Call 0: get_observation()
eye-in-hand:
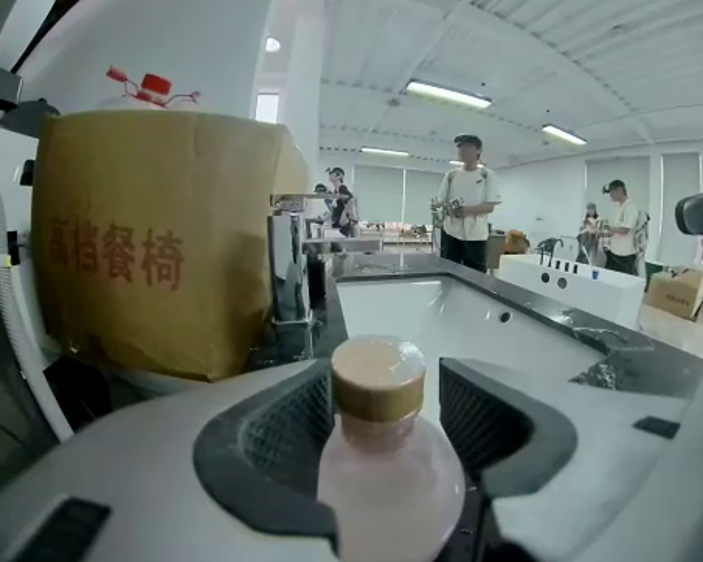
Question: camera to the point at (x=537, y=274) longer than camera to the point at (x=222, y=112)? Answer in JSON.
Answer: {"estimate": true}

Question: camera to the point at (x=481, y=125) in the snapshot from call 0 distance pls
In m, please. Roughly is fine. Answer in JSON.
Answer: {"estimate_m": 3.5}

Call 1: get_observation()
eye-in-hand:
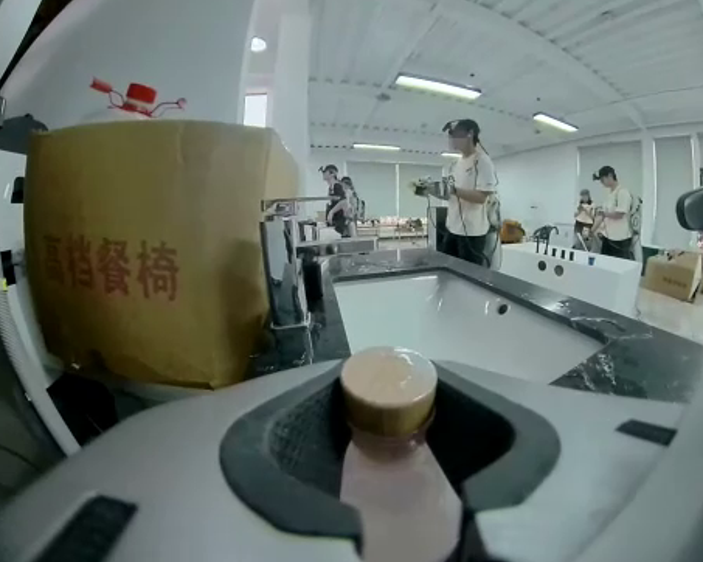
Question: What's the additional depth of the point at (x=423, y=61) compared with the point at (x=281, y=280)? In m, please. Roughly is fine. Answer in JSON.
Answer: {"estimate_m": 1.8}

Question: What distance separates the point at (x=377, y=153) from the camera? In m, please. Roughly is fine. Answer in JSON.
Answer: {"estimate_m": 4.5}

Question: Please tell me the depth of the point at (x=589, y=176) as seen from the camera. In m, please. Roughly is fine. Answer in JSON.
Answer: {"estimate_m": 3.3}

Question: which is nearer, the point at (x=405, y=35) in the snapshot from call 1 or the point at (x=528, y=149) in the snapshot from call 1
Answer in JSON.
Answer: {"estimate": "point at (x=405, y=35) in the snapshot from call 1"}

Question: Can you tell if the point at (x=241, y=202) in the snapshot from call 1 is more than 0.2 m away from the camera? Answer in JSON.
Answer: {"estimate": true}

